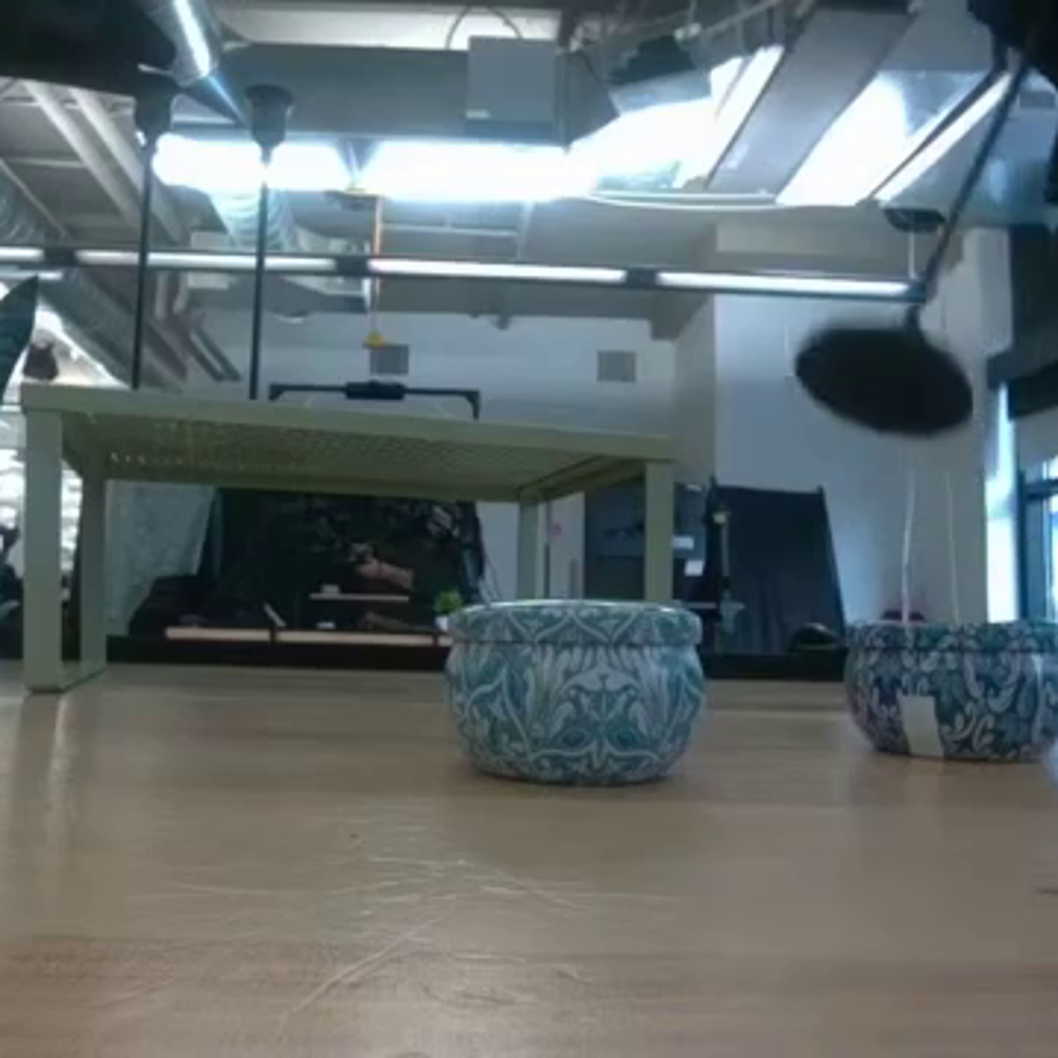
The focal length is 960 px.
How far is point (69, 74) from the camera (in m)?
0.445
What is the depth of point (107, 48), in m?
0.404
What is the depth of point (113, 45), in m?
0.403
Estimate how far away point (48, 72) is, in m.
0.441
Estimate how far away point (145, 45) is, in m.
0.412
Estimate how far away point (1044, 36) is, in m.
0.424
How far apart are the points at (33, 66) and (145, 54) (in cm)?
6.5
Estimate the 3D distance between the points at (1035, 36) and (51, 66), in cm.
44.3
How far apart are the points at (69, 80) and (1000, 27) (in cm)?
42.5
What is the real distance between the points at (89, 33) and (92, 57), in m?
0.060
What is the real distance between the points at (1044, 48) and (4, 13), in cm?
43.9
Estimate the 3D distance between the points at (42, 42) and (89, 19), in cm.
6.2
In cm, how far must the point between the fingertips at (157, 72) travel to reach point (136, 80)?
2.1
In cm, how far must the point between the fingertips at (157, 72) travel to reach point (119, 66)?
2.5
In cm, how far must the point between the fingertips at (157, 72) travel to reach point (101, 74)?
3.0
